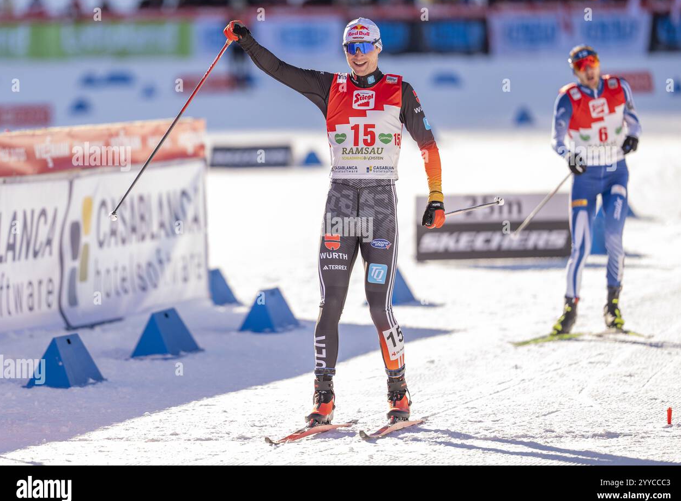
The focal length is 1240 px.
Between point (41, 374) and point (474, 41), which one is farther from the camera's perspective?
point (474, 41)

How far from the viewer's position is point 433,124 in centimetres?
2505

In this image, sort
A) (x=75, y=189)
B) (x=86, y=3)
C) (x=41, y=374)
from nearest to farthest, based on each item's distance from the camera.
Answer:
(x=41, y=374) → (x=75, y=189) → (x=86, y=3)

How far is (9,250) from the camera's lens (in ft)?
31.2

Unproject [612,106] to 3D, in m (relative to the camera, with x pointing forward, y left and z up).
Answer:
(9.58, -2.10, 1.11)

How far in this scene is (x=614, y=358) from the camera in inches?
345

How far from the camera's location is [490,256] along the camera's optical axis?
42.8 ft

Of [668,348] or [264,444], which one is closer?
[264,444]

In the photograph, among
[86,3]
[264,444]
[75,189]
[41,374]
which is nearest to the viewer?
[264,444]

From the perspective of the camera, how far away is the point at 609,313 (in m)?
9.72

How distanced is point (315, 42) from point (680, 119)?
8462 millimetres

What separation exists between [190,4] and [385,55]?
16.5ft

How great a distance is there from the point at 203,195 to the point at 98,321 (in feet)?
5.90

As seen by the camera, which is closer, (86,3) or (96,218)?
(96,218)

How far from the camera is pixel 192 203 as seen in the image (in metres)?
11.5

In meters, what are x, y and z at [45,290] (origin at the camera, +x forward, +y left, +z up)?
(9.88, 2.35, -0.31)

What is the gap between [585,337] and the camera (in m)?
9.52

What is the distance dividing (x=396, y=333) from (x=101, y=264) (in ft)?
13.4

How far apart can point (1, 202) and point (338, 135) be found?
11.8ft

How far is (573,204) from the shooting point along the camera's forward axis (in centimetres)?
965

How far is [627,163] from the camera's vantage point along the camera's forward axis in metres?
19.5

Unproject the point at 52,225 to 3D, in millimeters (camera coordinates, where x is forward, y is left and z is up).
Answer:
(9936, 2303, 198)

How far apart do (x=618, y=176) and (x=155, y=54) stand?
2118cm
